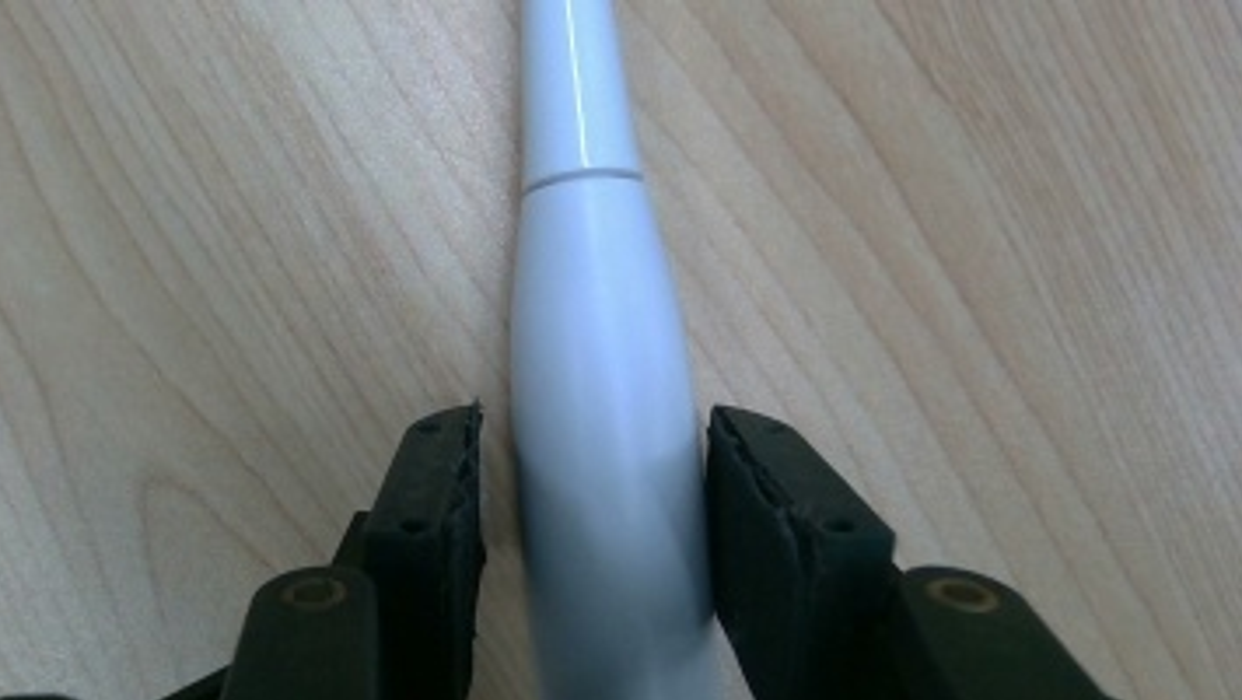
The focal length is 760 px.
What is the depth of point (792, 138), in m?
0.115
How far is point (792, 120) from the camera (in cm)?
11.5
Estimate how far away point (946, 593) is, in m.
0.068
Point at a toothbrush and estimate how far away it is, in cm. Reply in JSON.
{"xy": [600, 376], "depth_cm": 8.6}
